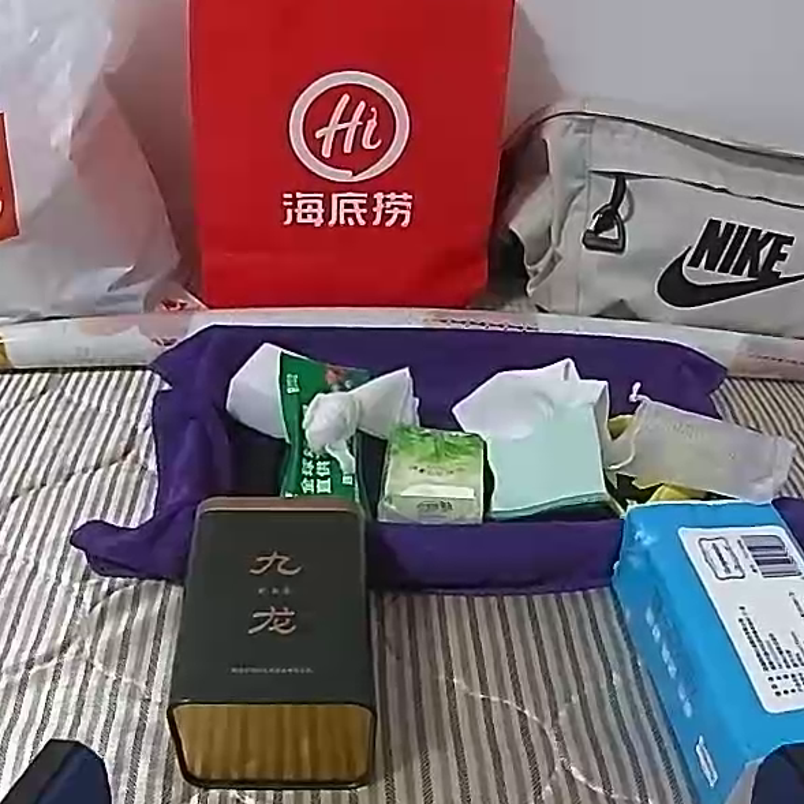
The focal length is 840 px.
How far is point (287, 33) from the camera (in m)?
0.498
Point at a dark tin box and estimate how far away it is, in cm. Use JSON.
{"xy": [279, 650], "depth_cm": 31.9}
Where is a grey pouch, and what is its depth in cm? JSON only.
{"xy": [706, 224], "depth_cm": 60.4}
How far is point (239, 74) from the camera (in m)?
0.513
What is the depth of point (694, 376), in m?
0.563
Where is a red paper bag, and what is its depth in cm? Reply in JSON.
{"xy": [347, 135], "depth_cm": 55.3}
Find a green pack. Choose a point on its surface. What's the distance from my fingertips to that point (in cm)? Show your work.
Where the fingertips would meet: at (429, 737), depth ≈ 13.1 cm
Green pack: at (436, 472), depth ≈ 46.5 cm
Ahead = object depth − fingertip depth = 46.5 − 13.1 = 33.4 cm
Right of the fingertips ≈ 0.3 cm
Down from the fingertips ≈ -6.0 cm
Total distance = √(ahead² + right² + down²) = √(33.4² + 0.3² + (-6.0)²) = 33.9 cm
